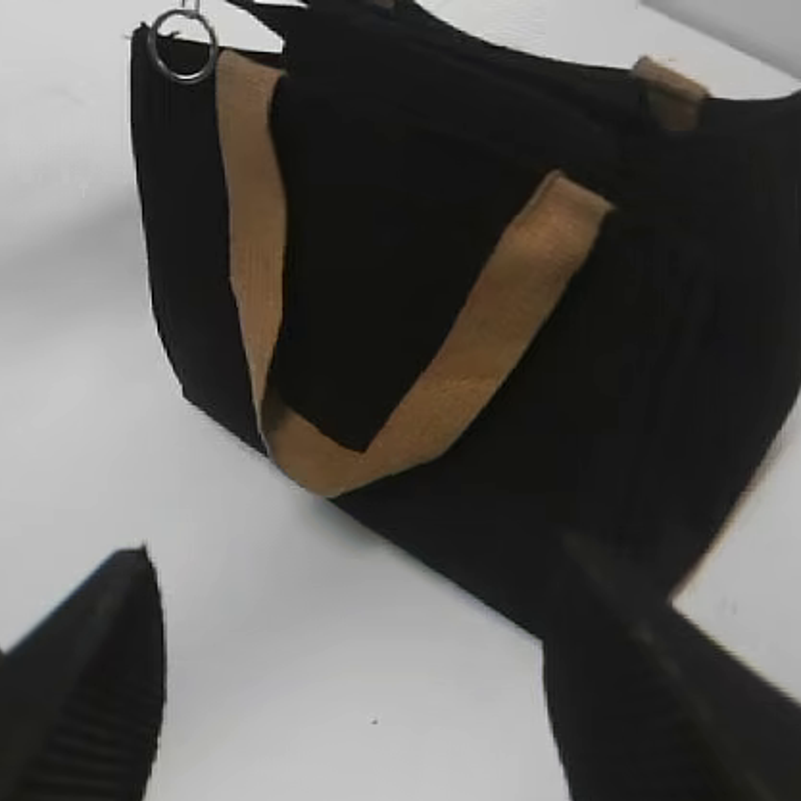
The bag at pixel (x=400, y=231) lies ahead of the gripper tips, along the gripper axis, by 227 millimeters.
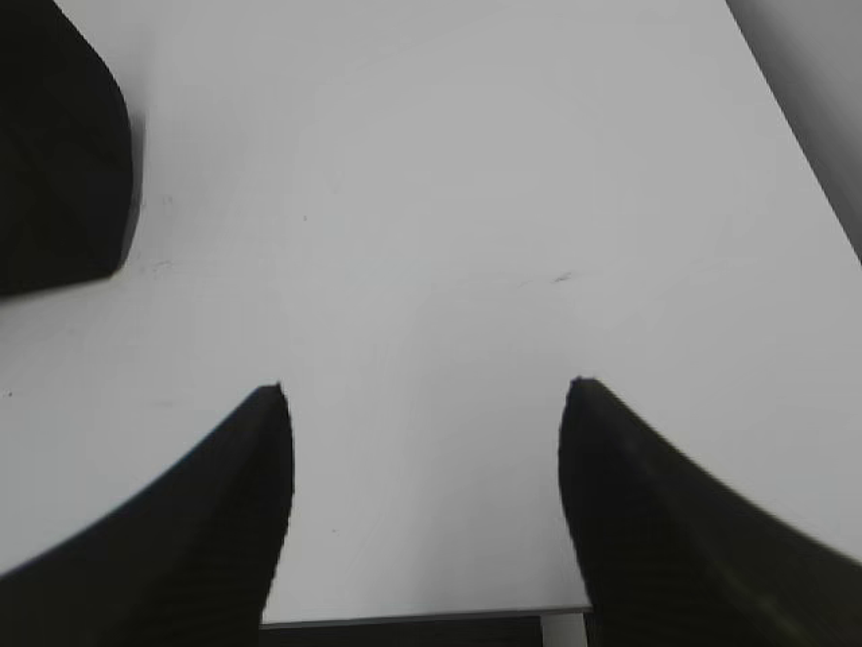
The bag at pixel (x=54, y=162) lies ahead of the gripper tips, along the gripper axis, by 266 millimeters.
